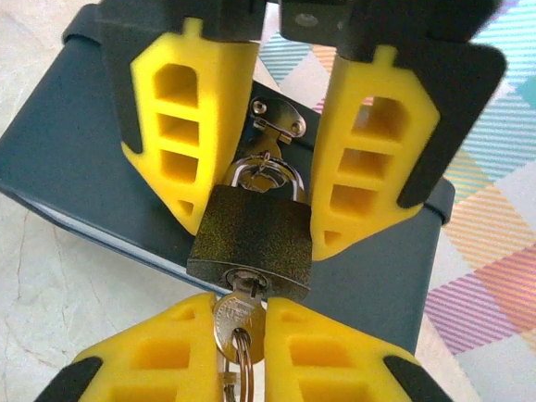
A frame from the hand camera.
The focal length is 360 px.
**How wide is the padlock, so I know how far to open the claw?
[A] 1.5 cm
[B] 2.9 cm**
[B]

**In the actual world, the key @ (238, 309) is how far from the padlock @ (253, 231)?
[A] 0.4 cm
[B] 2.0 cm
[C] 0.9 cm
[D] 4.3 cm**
[B]

